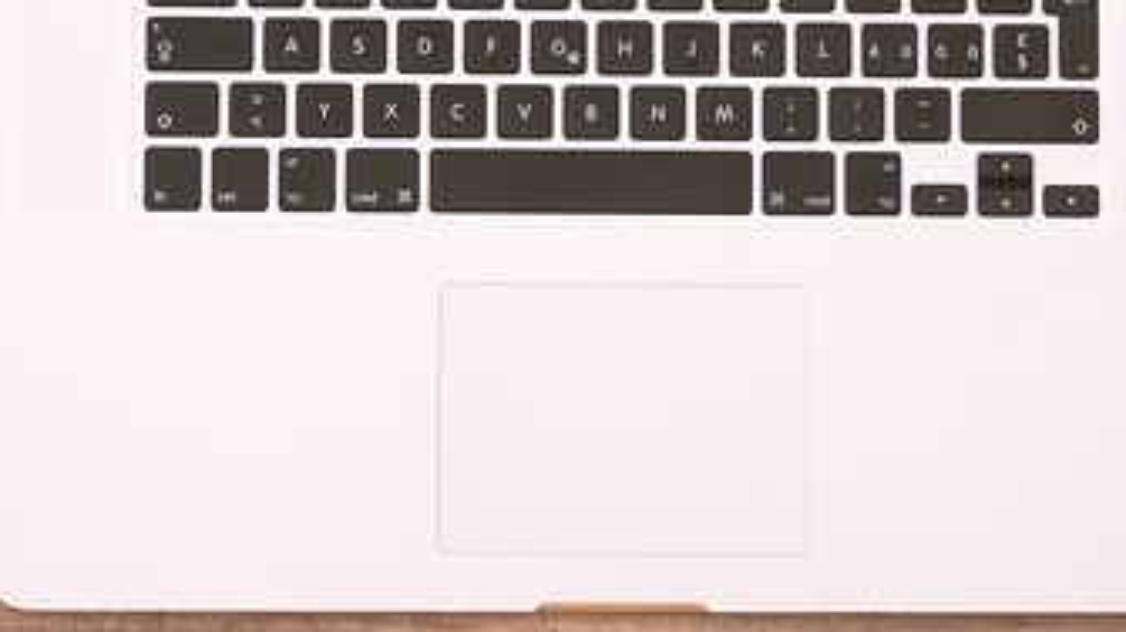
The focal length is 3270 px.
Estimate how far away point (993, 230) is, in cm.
91.3
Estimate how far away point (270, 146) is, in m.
0.91
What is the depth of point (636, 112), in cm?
91.2
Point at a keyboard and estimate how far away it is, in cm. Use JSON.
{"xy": [620, 31], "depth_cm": 91.3}
